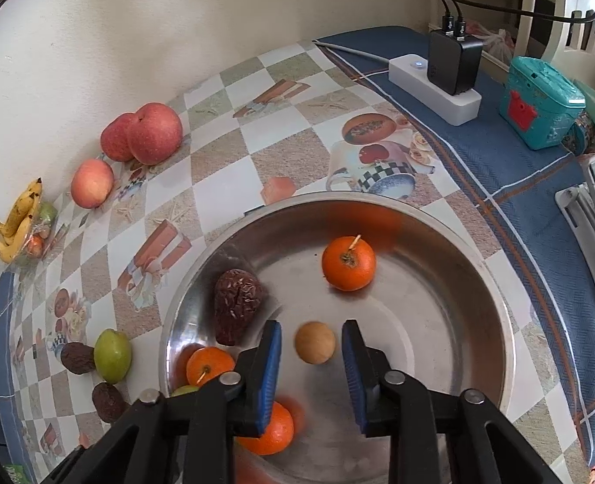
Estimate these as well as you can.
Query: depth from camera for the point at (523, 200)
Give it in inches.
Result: 6.6 inches
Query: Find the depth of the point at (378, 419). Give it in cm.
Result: 6.0 centimetres
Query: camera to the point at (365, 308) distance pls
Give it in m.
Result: 0.173 metres
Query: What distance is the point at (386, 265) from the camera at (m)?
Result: 0.178 metres
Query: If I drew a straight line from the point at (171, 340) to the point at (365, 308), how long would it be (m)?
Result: 0.138 metres
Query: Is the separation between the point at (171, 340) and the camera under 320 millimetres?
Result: Yes
